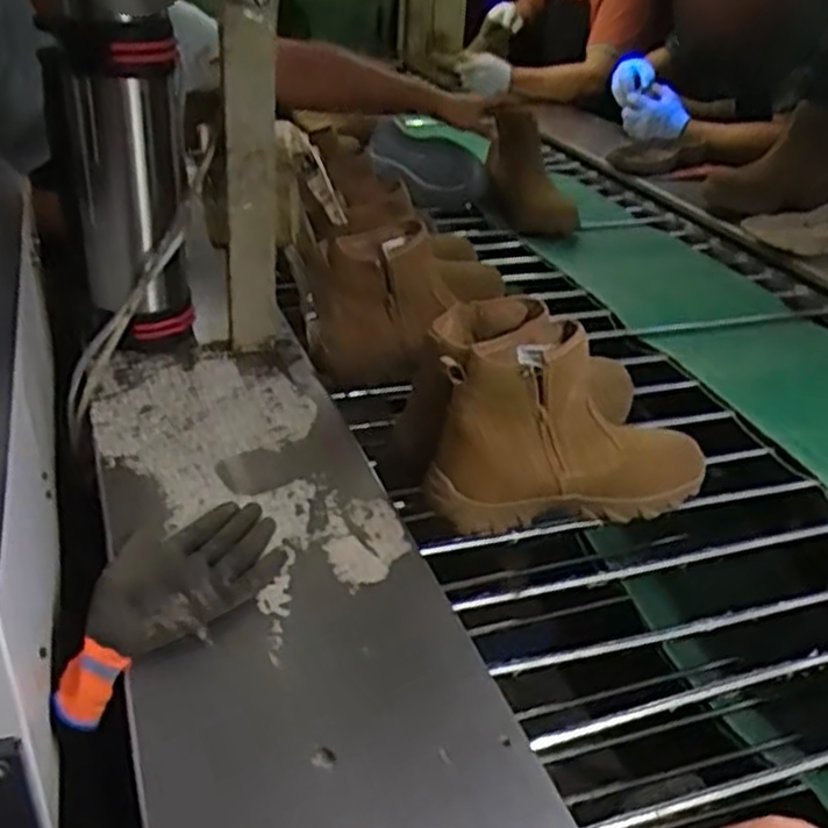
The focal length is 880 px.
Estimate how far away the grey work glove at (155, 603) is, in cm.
66.3
